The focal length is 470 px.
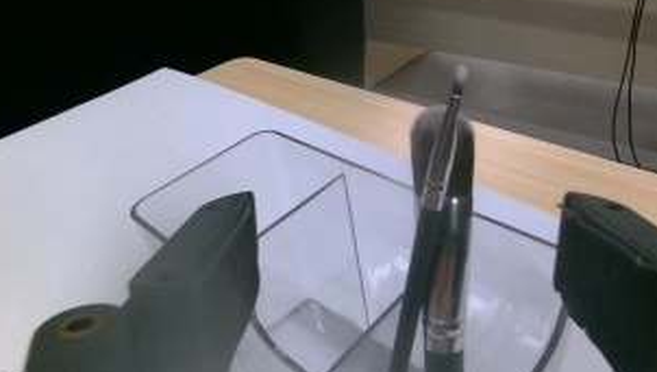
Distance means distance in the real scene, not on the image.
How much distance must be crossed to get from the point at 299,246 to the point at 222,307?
85mm

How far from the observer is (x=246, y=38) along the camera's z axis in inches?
39.12

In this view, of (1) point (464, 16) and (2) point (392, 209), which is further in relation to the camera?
(1) point (464, 16)

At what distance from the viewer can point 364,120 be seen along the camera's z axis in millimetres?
430

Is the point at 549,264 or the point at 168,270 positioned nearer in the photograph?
the point at 168,270

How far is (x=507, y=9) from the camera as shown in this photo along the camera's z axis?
4.268ft

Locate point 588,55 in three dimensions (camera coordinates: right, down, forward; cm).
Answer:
(69.4, -34.9, 120.8)

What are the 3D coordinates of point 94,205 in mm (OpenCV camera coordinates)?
(-164, 14, 346)

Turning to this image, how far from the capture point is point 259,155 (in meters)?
0.18

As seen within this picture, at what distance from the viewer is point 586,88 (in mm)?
1356

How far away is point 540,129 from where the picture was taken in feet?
4.99

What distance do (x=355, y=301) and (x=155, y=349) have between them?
140mm

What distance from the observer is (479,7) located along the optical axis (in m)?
1.36

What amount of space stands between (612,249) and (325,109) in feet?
1.30

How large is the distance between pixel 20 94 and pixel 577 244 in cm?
81.4

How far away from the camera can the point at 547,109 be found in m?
1.48

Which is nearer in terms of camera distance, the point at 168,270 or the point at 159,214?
the point at 168,270
